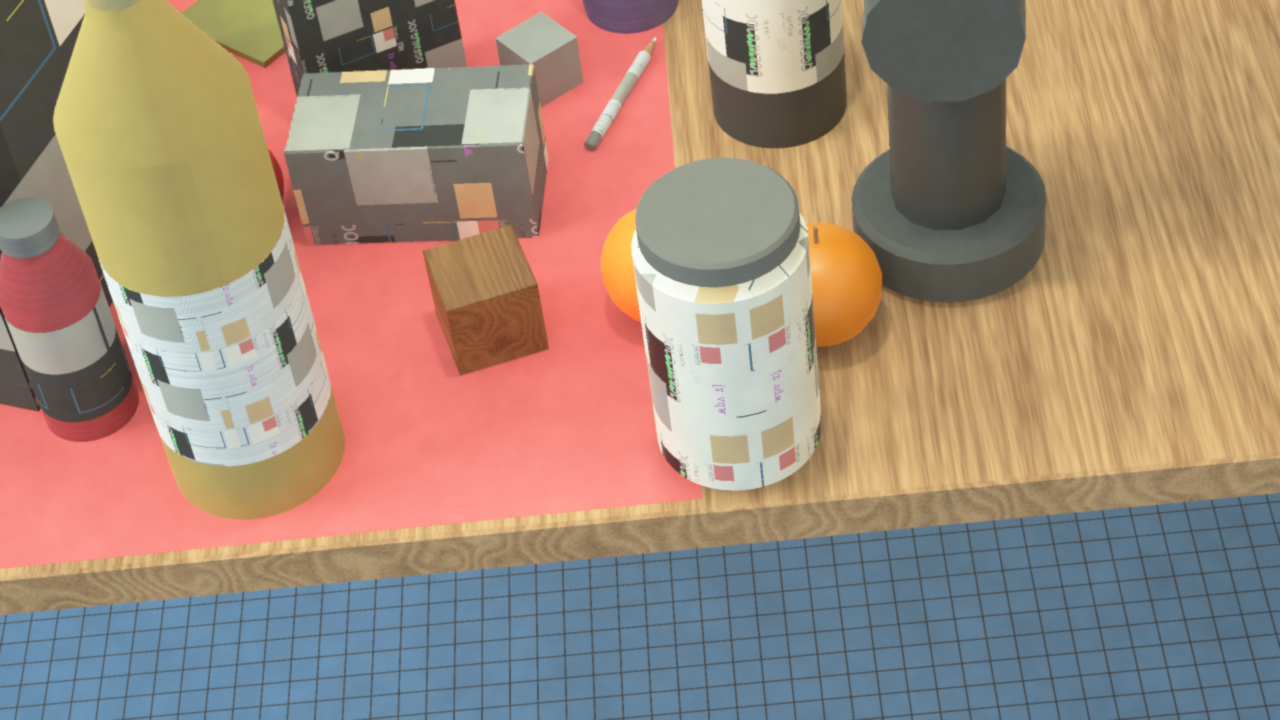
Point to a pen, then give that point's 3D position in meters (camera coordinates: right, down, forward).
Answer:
(619, 97), at (-0.012, -0.150, 1.451)

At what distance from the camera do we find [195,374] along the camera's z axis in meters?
1.189

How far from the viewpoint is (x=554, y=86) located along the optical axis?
1461 mm

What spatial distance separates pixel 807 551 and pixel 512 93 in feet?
2.520

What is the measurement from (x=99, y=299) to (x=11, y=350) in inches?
2.51

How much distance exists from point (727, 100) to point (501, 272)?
0.191 metres

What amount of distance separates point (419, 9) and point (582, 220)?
15.8 cm

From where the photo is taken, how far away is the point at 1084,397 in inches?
49.80

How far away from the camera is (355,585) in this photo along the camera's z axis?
2068mm

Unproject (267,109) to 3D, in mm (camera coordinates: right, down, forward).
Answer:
(-217, -146, 1487)

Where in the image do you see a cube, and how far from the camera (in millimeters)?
[544, 54], 1443 millimeters

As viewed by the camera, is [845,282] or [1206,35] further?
[1206,35]

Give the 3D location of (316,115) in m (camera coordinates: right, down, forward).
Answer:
(-0.174, -0.132, 1.371)

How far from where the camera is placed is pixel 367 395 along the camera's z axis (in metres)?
1.315

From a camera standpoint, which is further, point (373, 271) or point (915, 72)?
point (373, 271)

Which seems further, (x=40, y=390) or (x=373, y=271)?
(x=373, y=271)

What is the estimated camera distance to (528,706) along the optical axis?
196.6 centimetres

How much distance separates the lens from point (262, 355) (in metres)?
1.193

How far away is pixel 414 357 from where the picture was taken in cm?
133.1
